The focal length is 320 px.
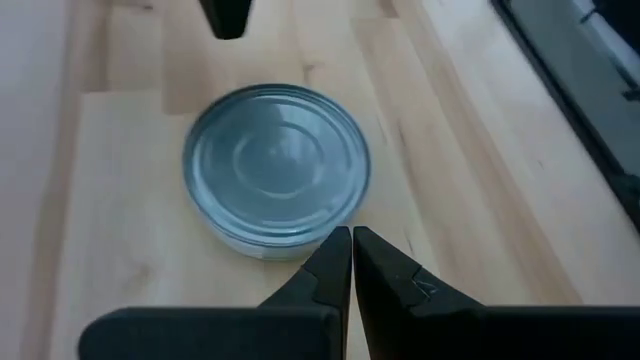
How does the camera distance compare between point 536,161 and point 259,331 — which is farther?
point 536,161

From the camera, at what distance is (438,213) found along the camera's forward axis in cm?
18.5

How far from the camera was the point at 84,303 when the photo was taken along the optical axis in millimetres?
139

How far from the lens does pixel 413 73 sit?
234mm

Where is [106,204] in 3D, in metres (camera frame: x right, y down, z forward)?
(-0.107, 0.010, 0.159)

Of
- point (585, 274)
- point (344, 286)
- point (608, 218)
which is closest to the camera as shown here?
point (344, 286)

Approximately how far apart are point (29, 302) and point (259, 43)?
0.623ft

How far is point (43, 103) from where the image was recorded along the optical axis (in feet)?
0.585

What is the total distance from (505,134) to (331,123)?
5.34 inches

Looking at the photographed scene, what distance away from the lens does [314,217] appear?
0.138 metres

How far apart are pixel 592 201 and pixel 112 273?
0.277m

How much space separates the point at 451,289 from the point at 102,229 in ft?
0.519

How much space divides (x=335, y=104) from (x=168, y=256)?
10.9 centimetres

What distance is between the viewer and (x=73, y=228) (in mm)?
152

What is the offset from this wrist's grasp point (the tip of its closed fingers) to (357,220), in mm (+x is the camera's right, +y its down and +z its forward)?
(9, 1, 66)

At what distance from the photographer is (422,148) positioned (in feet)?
0.671

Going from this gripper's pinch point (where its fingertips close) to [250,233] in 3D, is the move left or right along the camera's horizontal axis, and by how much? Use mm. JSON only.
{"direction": "left", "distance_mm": 39}

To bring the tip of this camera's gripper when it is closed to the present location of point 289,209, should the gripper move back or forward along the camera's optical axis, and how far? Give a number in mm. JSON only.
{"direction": "forward", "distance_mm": 30}

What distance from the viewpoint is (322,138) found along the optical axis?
15.7cm

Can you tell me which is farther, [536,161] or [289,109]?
[536,161]

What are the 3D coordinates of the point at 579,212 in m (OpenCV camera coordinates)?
(0.160, 0.018, 0.200)

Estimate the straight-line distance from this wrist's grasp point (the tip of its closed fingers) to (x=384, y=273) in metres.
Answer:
0.039

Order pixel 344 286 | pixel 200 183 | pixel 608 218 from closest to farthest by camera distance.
pixel 344 286 → pixel 200 183 → pixel 608 218

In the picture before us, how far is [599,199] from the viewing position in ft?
0.679

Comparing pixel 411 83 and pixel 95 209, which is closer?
pixel 95 209

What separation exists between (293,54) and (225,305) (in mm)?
166

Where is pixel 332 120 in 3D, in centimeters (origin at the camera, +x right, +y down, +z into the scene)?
(0.5, -3.1, 16.0)
